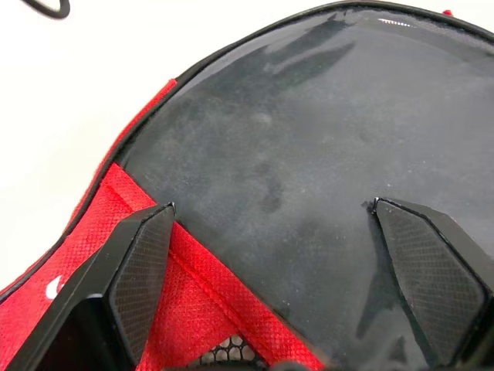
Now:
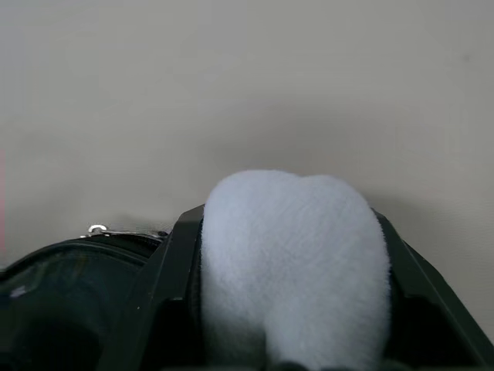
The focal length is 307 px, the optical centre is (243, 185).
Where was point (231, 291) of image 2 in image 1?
out of view
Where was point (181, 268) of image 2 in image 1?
on the gripper
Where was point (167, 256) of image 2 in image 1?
on the gripper
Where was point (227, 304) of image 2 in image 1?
out of view
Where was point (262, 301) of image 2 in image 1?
out of view
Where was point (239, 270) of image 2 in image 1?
out of view
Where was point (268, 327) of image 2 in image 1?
out of view
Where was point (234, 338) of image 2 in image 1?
out of view
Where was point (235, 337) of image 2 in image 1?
out of view
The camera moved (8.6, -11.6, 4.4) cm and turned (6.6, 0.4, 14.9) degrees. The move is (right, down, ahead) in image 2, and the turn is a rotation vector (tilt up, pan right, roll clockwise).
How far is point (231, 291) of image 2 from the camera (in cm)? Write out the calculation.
Same point in image 1: out of view, so can't triangulate
Depth ≈ 6.1 cm
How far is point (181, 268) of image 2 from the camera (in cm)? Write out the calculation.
Same point in image 1: it moves with the camera, so can't triangulate
Depth ≈ 6.3 cm
